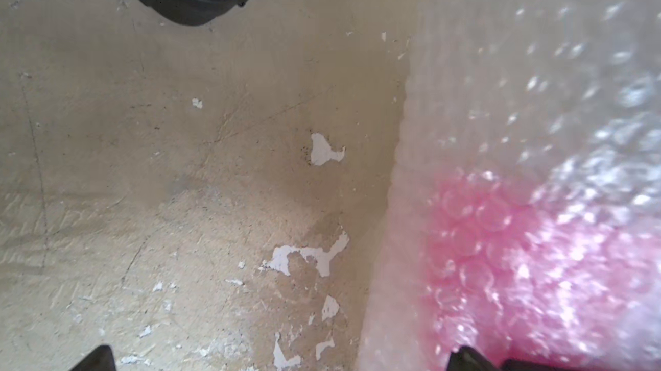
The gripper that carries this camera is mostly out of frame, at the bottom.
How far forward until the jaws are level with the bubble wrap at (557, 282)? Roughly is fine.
22 mm.
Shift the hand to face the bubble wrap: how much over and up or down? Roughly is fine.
89 mm to the right; 8 mm up.
